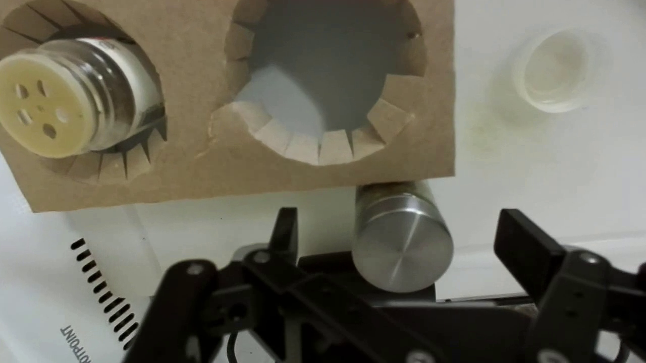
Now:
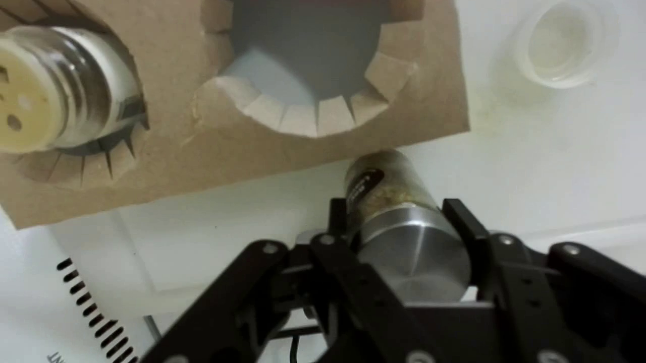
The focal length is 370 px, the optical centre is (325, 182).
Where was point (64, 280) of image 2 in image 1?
[77, 259]
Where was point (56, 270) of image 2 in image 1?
[69, 249]
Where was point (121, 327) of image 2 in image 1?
[128, 305]
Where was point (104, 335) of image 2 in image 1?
[112, 310]
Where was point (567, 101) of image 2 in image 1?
[559, 122]
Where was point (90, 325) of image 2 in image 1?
[99, 302]
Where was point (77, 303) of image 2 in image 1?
[89, 281]
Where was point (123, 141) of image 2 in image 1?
[140, 145]
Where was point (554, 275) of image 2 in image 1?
on the gripper
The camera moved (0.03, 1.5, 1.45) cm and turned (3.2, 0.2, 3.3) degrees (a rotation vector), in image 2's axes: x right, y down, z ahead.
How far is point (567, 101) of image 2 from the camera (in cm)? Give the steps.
In image 1: (559, 122)
Lens distortion: small
Corrected for the turn = (559, 122) rotated by (-3.2, -0.2, -3.3) degrees = (552, 130)
Disparity in y = 130 - 101 = 29 px
Pixels from centre = 130 - 182 = -52 px
Depth = (focal length × move down - pixels from centre × move ahead) / disparity = (370 × 1.5 - (-52) × 1.45) / 29 = (555 - (-75.4)) / 29 = 630.4 / 29 = 21.7 cm
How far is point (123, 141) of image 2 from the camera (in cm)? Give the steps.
In image 1: (140, 145)
Lens distortion: small
Corrected for the turn = (140, 145) rotated by (-3.2, -0.2, -3.3) degrees = (138, 176)
Disparity in y = 176 - 141 = 35 px
Pixels from centre = 176 - 182 = -6 px
Depth = (focal length × move down - pixels from centre × move ahead) / disparity = (370 × 1.5 - (-6) × 1.45) / 35 = (555 - (-8.7)) / 35 = 563.7 / 35 = 16.1 cm
